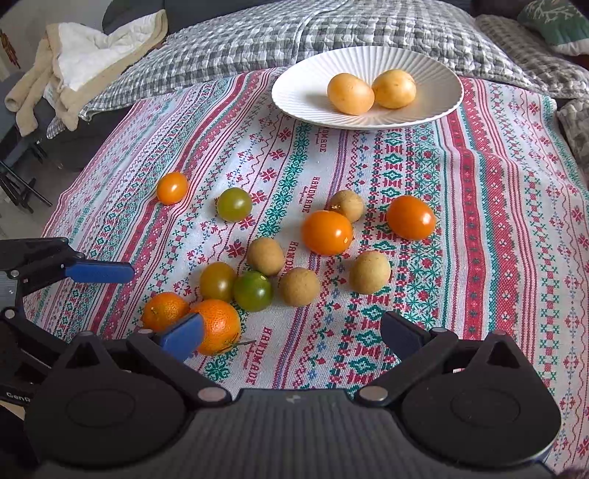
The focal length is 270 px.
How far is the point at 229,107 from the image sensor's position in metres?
0.338

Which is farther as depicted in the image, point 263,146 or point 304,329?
point 263,146

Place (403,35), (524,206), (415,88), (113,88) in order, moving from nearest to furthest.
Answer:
1. (524,206)
2. (415,88)
3. (403,35)
4. (113,88)

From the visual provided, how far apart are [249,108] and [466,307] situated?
32.7cm

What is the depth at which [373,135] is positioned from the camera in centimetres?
22.8

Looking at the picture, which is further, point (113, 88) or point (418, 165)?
point (113, 88)

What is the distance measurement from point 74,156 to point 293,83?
4.090 feet

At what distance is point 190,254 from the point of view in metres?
0.218

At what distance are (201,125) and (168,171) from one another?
80 mm

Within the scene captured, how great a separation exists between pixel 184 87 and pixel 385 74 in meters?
0.392

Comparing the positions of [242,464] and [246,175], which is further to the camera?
[246,175]

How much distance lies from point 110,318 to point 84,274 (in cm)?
6.8

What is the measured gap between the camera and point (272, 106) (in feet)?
0.979

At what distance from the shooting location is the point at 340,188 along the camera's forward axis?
223mm

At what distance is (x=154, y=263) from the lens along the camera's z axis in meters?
0.227

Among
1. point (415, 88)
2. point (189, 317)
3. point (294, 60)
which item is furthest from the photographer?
point (294, 60)

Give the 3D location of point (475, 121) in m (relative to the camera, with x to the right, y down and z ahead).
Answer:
(0.199, -0.140, 0.225)

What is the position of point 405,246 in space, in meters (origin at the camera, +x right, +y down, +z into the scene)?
(0.080, -0.002, 0.182)

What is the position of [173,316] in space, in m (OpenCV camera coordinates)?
(-0.080, 0.045, 0.169)

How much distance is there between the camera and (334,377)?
0.483ft

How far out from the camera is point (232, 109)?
333mm

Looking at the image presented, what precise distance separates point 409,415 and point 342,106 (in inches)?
10.52

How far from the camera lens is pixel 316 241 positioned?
179 millimetres
